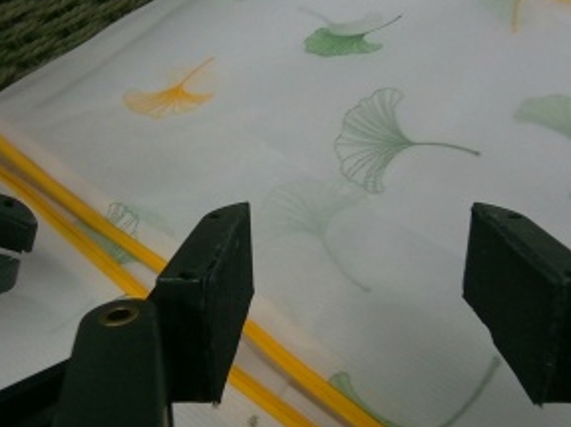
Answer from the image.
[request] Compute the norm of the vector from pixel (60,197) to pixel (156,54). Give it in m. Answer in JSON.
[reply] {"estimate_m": 0.107}
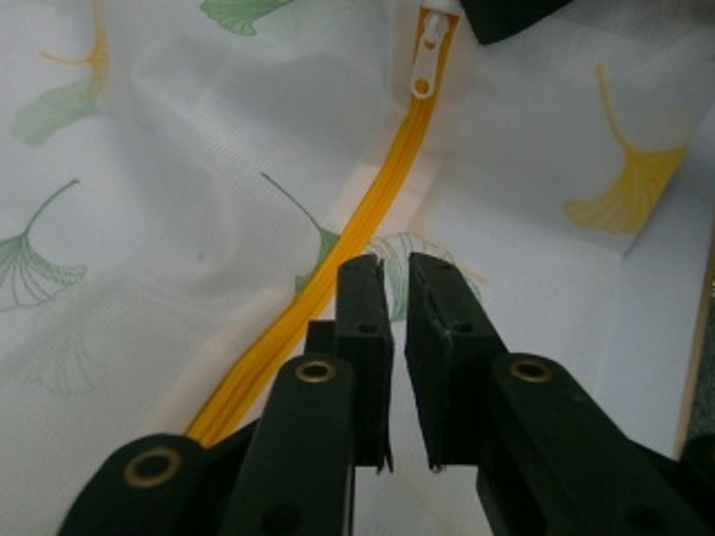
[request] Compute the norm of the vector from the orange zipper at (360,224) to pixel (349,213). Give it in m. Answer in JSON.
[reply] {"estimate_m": 0.007}
